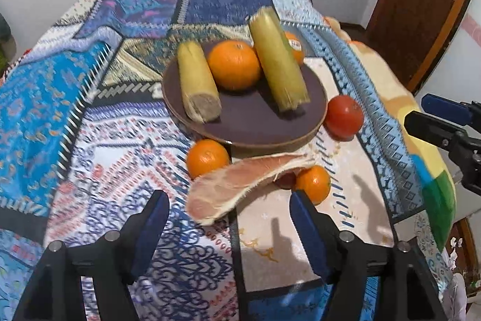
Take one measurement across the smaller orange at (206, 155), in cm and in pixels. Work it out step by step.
Physical size ≈ 3.4 cm
Endpoints: (186, 164), (224, 148)
Size in the image = √((224 − 186)² + (164 − 148)²) = 41 px
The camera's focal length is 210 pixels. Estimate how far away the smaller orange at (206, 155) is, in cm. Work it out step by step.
Depth = focal length × physical size / size in the image = 210 × 3.4 / 41 = 17.4 cm
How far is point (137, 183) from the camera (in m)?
0.176
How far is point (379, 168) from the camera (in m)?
0.206
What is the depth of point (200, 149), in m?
0.173
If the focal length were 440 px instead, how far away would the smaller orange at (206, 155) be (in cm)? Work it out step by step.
Depth = focal length × physical size / size in the image = 440 × 3.4 / 41 = 36.5 cm
